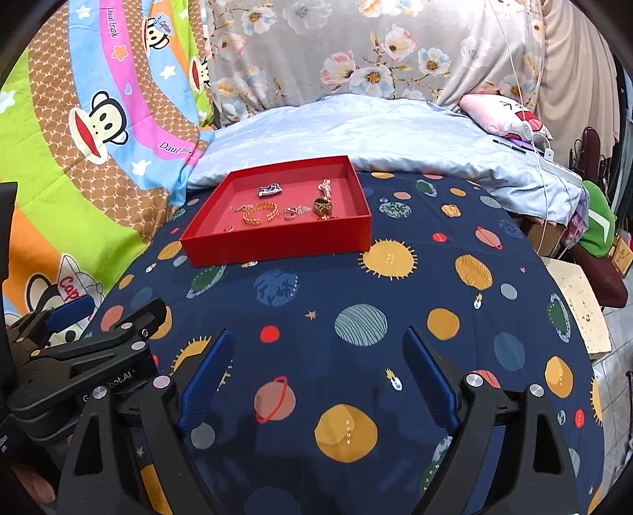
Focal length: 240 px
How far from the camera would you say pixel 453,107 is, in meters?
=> 0.897
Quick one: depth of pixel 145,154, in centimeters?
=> 48.5
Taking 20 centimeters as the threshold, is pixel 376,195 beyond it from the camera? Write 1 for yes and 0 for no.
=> 1
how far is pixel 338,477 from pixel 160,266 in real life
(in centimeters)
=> 36.0
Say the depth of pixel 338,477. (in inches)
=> 4.9
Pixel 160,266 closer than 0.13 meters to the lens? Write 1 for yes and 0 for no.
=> 0
